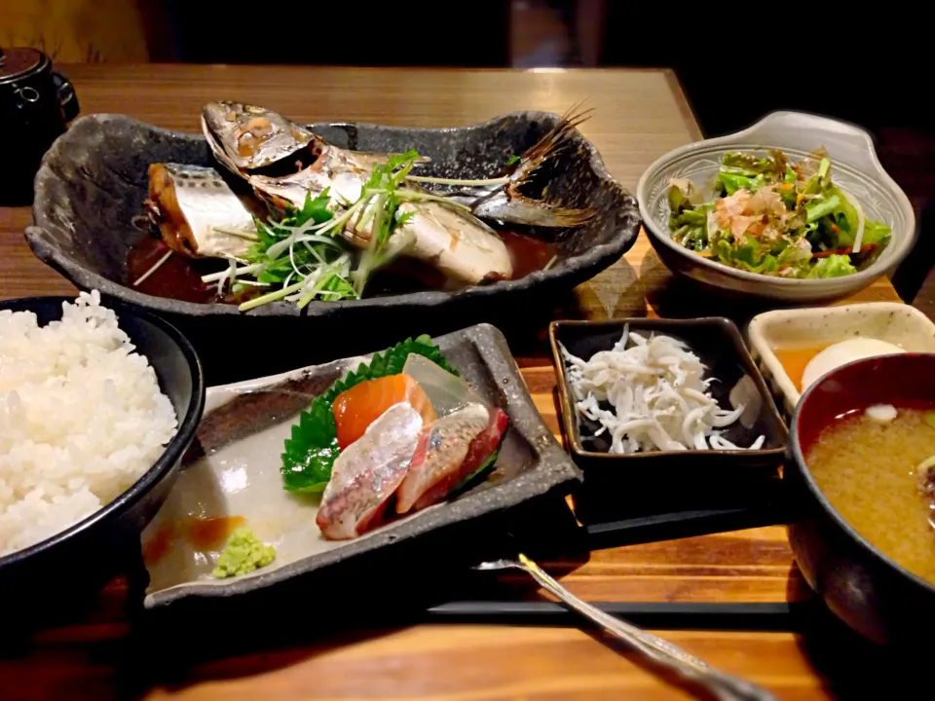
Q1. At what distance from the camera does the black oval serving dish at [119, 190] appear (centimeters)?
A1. about 46.9 centimeters

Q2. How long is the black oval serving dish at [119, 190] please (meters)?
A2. about 0.267 meters

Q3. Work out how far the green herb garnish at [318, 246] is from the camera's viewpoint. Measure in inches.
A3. about 17.1 inches

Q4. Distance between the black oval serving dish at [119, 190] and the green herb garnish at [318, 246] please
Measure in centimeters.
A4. about 10.8 centimeters

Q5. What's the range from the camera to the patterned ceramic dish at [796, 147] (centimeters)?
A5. about 48.4 centimeters

